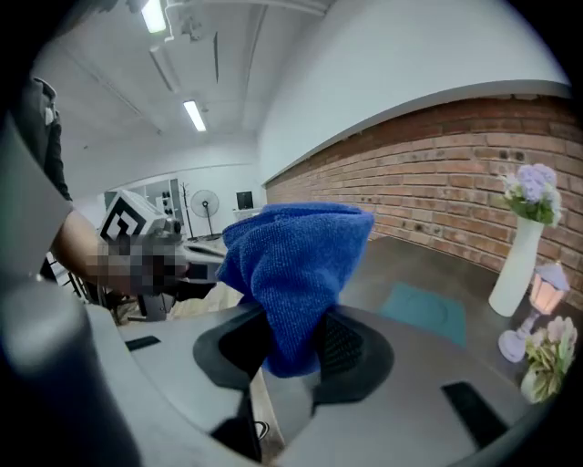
Determine whether point <291, 337> is positioned at a distance of less than 4 cm from the camera. Reply YES or NO. Answer: NO
Can you tell how far the cloth near <291, 265> is from the camera (centimetres)? Leave out the unit. Answer: 8.2
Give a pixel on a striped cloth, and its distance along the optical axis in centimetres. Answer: striped cloth not visible
